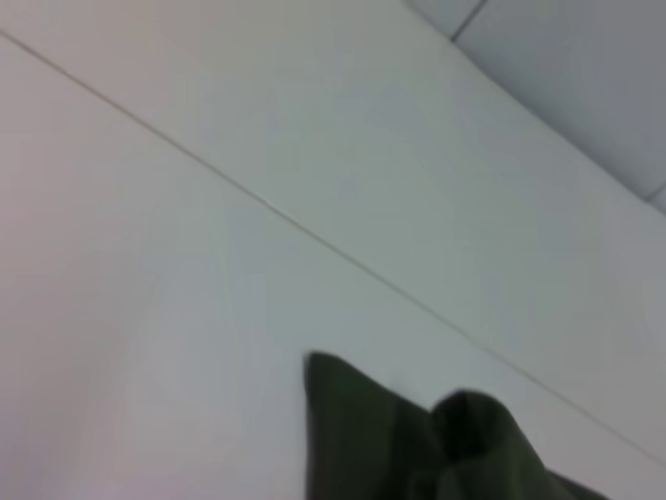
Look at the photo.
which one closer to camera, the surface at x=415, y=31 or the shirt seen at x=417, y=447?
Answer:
That's the shirt seen at x=417, y=447.
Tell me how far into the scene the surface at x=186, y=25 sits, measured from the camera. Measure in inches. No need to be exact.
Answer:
That's 17 inches.
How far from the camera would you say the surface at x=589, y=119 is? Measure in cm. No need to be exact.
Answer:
Approximately 89 centimetres.
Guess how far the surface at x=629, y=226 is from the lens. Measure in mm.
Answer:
799 millimetres or so.
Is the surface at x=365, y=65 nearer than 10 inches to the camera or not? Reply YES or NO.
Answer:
NO.
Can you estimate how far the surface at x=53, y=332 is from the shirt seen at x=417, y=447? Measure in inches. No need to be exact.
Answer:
About 6 inches, straight-line.
